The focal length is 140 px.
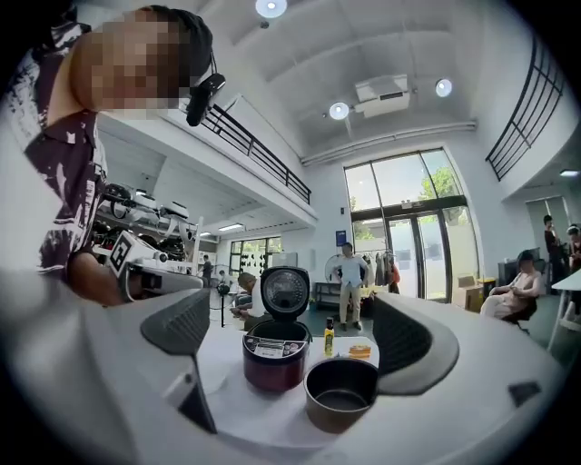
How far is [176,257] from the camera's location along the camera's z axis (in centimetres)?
125.1

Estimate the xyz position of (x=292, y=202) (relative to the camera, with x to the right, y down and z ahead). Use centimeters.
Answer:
(8.4, -59.5, 321.5)

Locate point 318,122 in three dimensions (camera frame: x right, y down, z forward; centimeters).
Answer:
(98.4, -359.5, 392.7)

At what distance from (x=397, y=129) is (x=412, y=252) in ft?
12.18

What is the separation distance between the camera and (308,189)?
4485mm

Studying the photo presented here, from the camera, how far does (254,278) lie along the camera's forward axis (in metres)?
1.69

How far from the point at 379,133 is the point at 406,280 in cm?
433.0

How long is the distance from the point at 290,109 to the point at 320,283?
5.36 metres

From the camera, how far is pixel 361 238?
3.60 meters

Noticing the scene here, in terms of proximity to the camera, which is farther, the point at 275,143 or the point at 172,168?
the point at 275,143

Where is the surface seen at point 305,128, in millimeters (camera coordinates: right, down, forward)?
(576, -3520, 4212)

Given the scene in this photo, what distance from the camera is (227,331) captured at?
0.75m

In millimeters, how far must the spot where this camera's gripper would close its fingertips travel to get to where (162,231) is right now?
1645

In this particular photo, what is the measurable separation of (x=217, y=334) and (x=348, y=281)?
243.5 centimetres

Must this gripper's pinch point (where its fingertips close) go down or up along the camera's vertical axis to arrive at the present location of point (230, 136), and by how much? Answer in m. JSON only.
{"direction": "up", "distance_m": 1.705}

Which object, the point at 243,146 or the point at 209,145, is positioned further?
the point at 243,146

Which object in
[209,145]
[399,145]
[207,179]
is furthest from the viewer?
[399,145]

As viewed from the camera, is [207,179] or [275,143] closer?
[207,179]

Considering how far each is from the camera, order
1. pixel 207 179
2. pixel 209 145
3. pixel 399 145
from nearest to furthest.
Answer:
pixel 209 145
pixel 207 179
pixel 399 145

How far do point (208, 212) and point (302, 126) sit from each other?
4220 millimetres

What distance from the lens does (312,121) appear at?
392.2 cm

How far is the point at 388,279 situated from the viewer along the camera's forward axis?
2.55m

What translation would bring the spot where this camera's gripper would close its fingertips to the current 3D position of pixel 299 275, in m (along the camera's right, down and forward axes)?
(0.059, 0.197, 0.588)

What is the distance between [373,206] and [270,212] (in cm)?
300.9

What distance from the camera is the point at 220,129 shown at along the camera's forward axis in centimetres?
192.1

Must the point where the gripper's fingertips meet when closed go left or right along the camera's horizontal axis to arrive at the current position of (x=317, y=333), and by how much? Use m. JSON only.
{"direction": "right", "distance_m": 0.494}

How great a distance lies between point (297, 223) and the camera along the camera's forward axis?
4535mm
